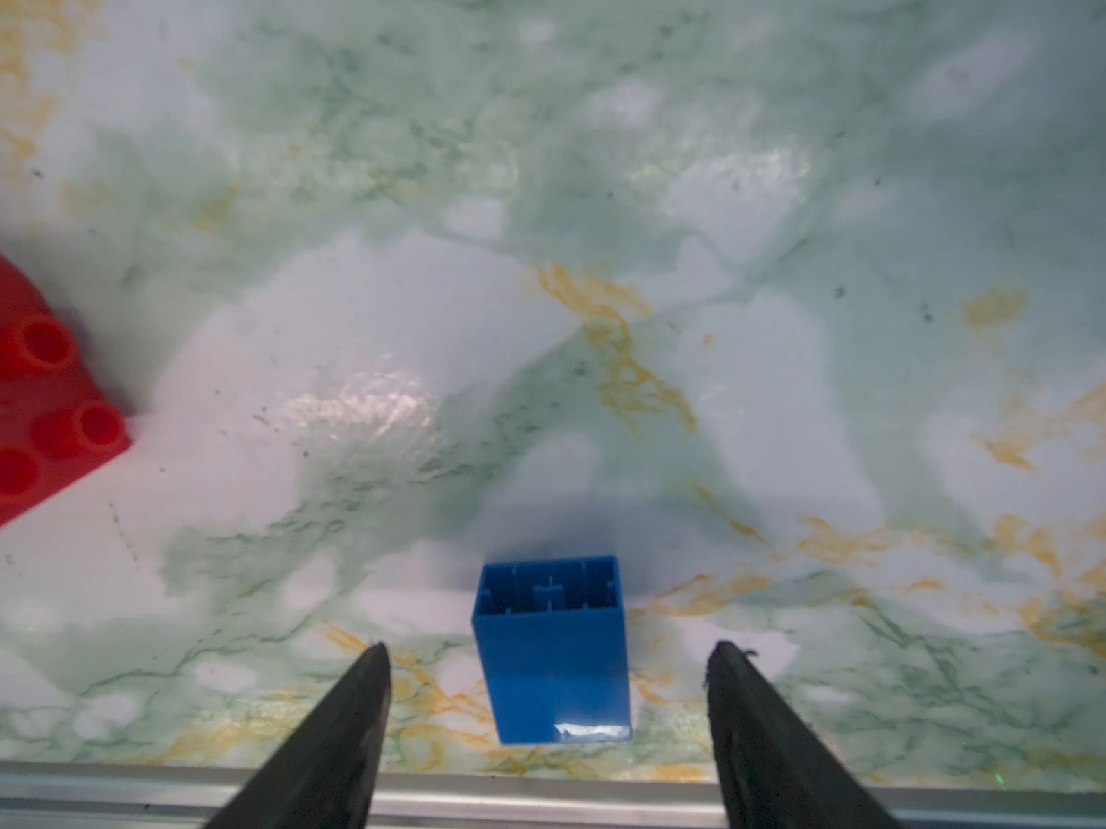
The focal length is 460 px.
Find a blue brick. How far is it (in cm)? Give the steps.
Pixel: (549, 616)
Endpoints: (544, 561), (556, 742)
Apparent size = sqrt((556 - 544)**2 + (742 - 561)**2) = 181 px
Physical size ~ 4.0 cm
Distance from the camera = focal length * physical size / apparent size = 460 * 4.0 / 181 = 10.2 cm
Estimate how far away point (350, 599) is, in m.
0.115
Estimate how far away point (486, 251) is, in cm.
8.2
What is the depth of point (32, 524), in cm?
11.0
